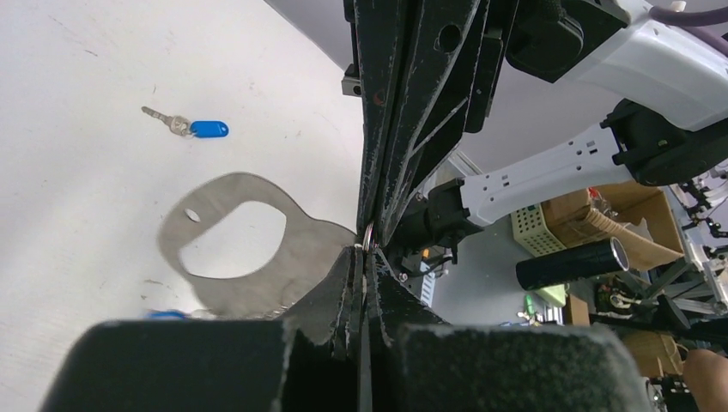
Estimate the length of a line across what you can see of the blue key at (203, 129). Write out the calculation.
Actual span ≈ 4.5 cm
Opposite edges: (190, 129), (227, 129)
Apparent span = 227 − 190 = 37 px
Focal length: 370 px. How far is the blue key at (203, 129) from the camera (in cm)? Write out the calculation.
Depth = focal length × actual span / apparent span = 370 × 4.5 / 37 = 45.0 cm
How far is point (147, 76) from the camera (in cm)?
44.2
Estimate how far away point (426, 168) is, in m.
0.176
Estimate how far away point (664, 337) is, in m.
2.879
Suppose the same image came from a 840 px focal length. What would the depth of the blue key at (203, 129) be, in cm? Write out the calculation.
Depth = focal length × actual span / apparent span = 840 × 4.5 / 37 = 102.2 cm
